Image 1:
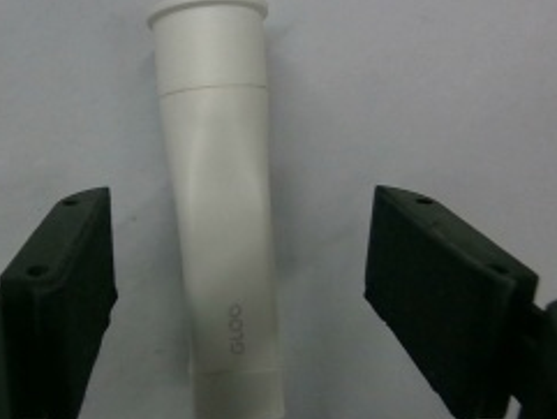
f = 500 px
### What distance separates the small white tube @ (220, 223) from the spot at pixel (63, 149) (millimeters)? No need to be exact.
Taking depth into account, the small white tube @ (220, 223) and the spot at pixel (63, 149) are 50 millimeters apart.

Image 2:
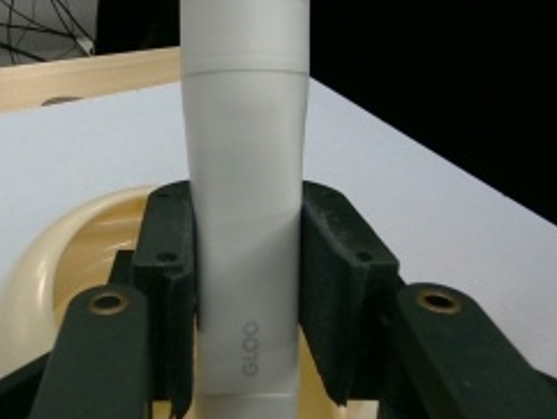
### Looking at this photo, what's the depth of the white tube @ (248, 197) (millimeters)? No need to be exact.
The white tube @ (248, 197) sits 78 millimeters from the camera.

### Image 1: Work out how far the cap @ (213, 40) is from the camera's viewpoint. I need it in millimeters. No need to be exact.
The distance from the camera to the cap @ (213, 40) is 105 millimeters.

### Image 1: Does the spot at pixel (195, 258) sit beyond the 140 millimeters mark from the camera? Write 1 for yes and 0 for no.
0

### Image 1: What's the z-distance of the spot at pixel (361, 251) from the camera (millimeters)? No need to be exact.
The depth of the spot at pixel (361, 251) is 135 millimeters.

